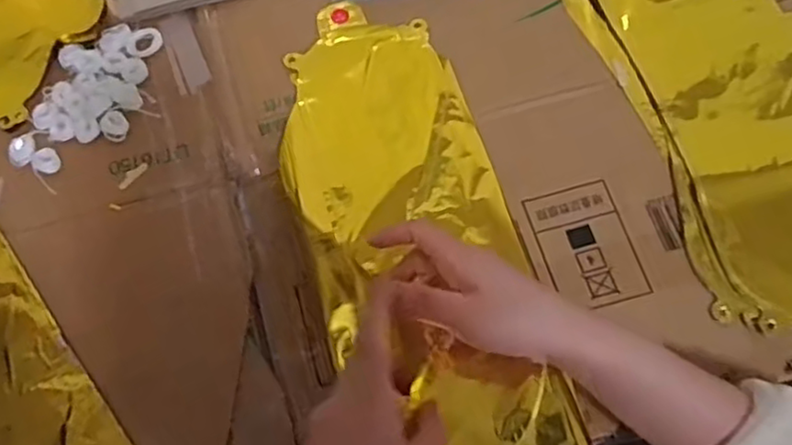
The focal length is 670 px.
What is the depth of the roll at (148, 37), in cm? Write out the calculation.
Endpoints: (126, 43), (163, 43)
Real size ≈ 3.1 cm
Apparent size = 163 − 126 = 37 px
Depth = focal length × real size / apparent size = 670 × 3.1 / 37 = 56.1 cm
